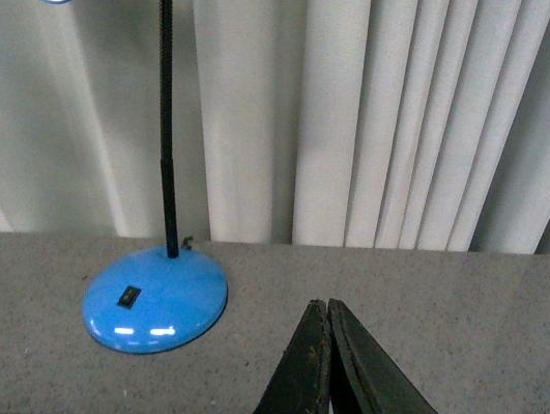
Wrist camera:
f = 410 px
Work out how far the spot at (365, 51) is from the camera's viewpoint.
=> Roughly 37.1 cm from the viewpoint.
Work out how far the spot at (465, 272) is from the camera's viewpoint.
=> Roughly 46.4 cm from the viewpoint.
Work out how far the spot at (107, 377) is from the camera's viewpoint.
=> Roughly 34.1 cm from the viewpoint.
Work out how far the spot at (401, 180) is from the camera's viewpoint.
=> Roughly 44.4 cm from the viewpoint.
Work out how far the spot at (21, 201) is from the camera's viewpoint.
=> Roughly 51.0 cm from the viewpoint.
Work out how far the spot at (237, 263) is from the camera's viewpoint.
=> Roughly 47.6 cm from the viewpoint.
